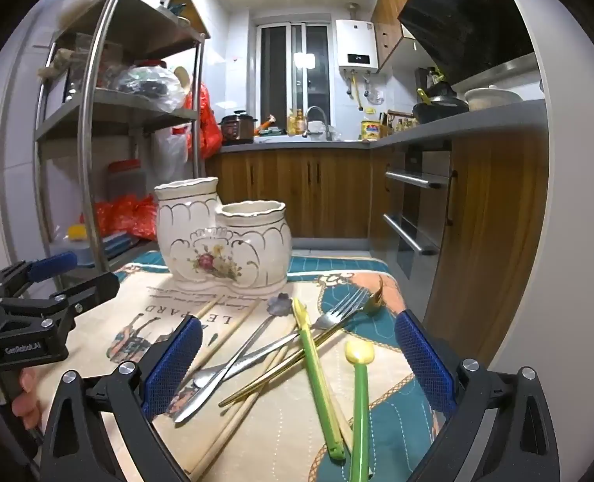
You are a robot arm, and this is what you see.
What's the z-distance of pixel (363, 122) from the camera, in meters? Answer in JSON.

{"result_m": 1.73}

So how far is pixel (266, 309) from pixel (280, 70), in meters? Answer in JSON.

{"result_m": 2.45}

Quick one: depth of pixel (321, 87), in meters? Answer in JSON.

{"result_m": 1.98}

Give me the depth of pixel (186, 205). Answer in meters. Answer in JSON.

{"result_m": 0.25}

Give the depth of pixel (266, 309) relative to the camera. Answer in meters. Answer in JSON.

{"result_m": 0.25}

How far is pixel (279, 122) from me, looking through this camera, in meters? Answer in JSON.

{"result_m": 2.12}

Where along the depth axis is pixel (108, 281), counting from the camera, in meters? Answer in JSON.

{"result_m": 0.12}

How far is pixel (280, 70) from me, looking through this camera, in meters? Answer in JSON.

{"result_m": 1.94}

